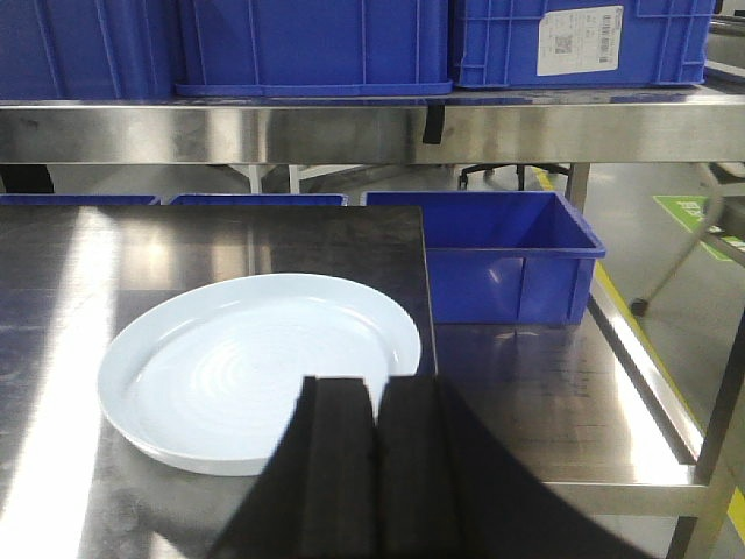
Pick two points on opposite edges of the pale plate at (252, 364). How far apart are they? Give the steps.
Actual size ≈ 17.2 cm
Endpoints: (124, 435), (382, 294)
Apparent size = √((382 - 124)² + (435 - 294)²) = 294 px
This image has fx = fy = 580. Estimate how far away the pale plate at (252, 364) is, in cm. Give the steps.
Distance from the camera = focal length × actual size / apparent size = 580 × 17.2 / 294 = 33.9 cm
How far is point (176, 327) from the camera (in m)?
0.376
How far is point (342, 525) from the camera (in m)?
0.077
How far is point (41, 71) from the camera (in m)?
0.641
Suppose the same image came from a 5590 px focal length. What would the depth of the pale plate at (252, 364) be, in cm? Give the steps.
Distance from the camera = focal length × actual size / apparent size = 5590 × 17.2 / 294 = 327.0 cm
